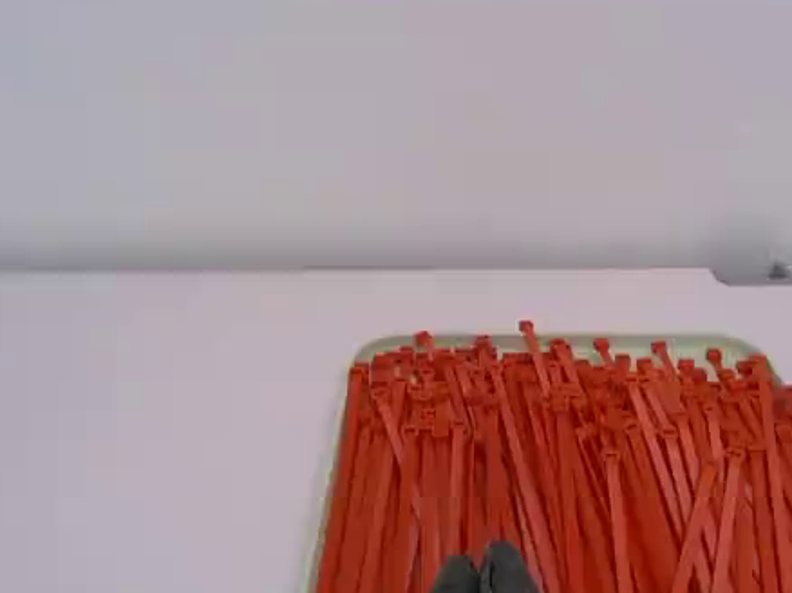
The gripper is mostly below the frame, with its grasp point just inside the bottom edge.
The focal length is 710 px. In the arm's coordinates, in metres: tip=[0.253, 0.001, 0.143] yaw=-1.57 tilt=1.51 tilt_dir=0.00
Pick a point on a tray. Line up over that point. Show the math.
Tray: at (315, 559)
Going straight down, the gripper lands: below the image
Offset right in the image: about -0.074 m
Offset up in the image: about 0.160 m
Image right, in the arm's axes = (cos(yaw), sin(yaw)) = (cos(-1.57), sin(-1.57)) = (0.001, -1.000)
Image up, in the arm's axes = (-sin(yaw), cos(yaw)) = (1.000, 0.001)
Move = offset right * image right + offset up * image up = -0.074 * (0.001, -1.000) + 0.160 * (1.000, 0.001) = (0.160, 0.074) m
Goal = tip + move = (0.253, 0.001) + (0.160, 0.074) = (0.413, 0.075) m
Length of the move = sqrt(0.160^2 + 0.074^2) = 0.176 m
Lined up already (within 0.02 m)? 0.176 >= 0.02, so no
